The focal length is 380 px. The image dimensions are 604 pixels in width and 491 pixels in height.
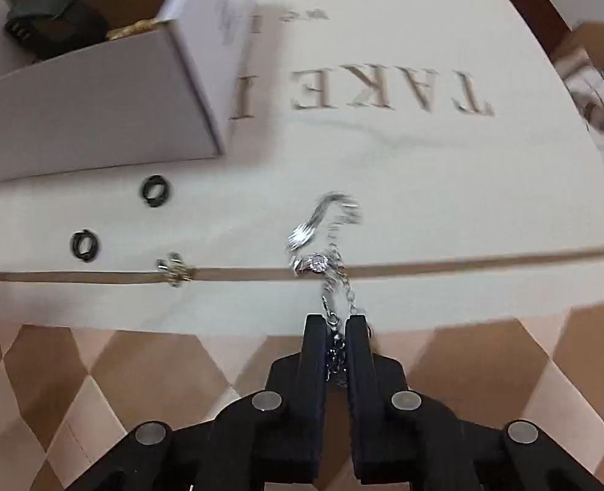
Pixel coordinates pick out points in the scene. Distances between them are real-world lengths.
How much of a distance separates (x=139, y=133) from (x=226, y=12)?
63 mm

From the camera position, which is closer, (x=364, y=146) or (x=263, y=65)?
(x=364, y=146)

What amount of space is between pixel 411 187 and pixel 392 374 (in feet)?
0.27

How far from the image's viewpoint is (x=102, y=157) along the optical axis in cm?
15.2

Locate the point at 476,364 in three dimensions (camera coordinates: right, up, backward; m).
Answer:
(0.062, -0.044, -0.121)

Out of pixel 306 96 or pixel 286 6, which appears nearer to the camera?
pixel 306 96

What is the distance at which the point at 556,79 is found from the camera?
6.49 inches

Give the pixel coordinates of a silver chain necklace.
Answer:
(323, 237)

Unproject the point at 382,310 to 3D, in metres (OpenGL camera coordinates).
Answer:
(0.028, -0.023, -0.131)

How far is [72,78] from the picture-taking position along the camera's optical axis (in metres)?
0.10

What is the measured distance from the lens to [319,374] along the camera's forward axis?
8.8 centimetres

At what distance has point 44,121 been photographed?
12.4 cm

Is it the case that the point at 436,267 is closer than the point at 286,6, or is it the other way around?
the point at 436,267

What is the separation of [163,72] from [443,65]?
0.14 m

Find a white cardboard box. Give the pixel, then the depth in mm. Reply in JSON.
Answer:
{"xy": [94, 121], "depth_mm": 128}

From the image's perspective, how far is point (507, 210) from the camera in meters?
0.14

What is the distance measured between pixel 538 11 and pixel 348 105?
1.08 meters

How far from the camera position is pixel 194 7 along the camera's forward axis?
0.10 meters

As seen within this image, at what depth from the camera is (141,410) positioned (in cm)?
12.4
